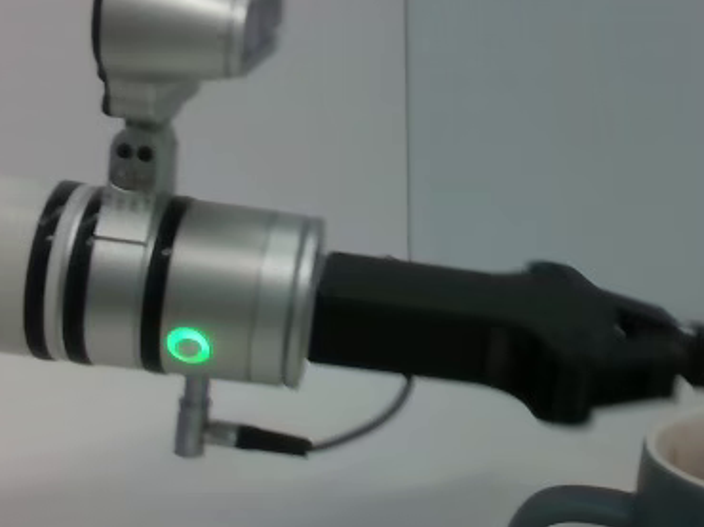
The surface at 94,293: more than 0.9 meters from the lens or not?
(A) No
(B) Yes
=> (A) No
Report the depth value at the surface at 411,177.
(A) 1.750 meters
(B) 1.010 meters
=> (B) 1.010 meters
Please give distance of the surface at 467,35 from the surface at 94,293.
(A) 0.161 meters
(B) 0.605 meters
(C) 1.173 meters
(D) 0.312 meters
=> (B) 0.605 meters
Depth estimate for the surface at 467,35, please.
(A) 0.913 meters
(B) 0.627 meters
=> (A) 0.913 meters
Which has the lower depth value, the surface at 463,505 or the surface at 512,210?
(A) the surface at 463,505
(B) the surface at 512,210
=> (A) the surface at 463,505
